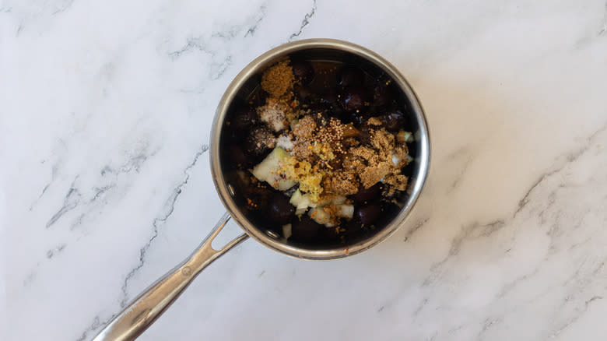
* **the ground spice at x=278, y=79 grasp width:** 3.1 cm
* **depth at the ground spice at x=278, y=79:** 40.9 cm
